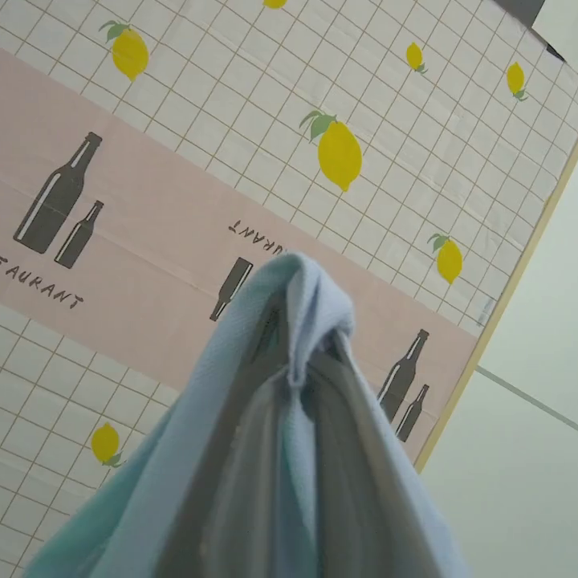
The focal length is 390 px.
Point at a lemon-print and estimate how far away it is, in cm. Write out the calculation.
Position in the image: (340, 159)
Endpoints: (317, 111), (352, 181)
Apparent size = √((352 − 317)² + (181 − 111)²) = 78 px
True size ≈ 12.1 cm
Distance from the camera = focal length × true size / apparent size = 390 × 12.1 / 78 = 60.5 cm
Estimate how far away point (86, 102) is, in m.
0.55
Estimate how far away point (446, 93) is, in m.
0.64
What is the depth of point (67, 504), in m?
0.56
